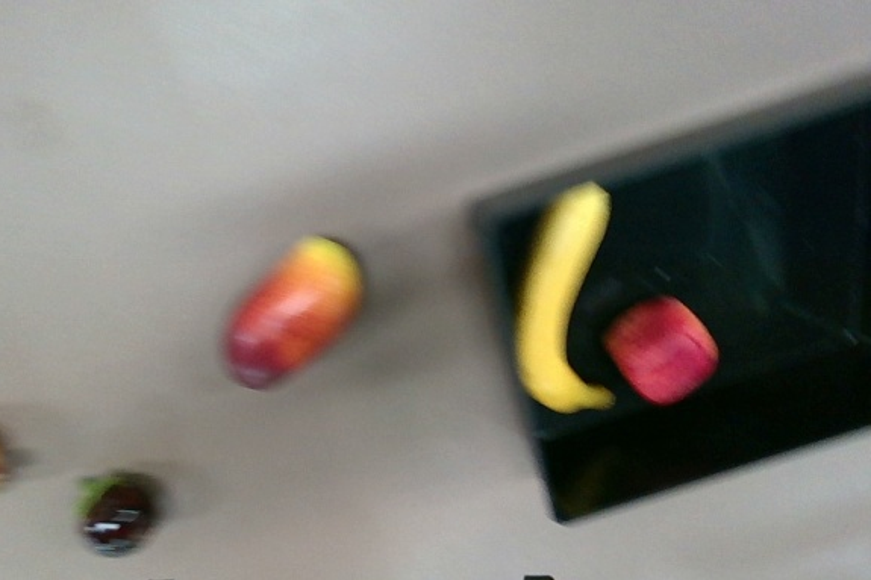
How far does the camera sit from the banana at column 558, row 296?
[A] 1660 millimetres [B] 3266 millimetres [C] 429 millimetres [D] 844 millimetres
C
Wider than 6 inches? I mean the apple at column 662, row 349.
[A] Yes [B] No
B
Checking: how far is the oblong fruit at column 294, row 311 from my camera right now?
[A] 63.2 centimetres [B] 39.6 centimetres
B
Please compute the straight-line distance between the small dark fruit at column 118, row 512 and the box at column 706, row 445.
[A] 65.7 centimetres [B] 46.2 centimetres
B
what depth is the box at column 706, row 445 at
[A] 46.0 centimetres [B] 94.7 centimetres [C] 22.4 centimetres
A
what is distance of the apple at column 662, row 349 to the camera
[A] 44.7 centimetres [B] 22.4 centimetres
A
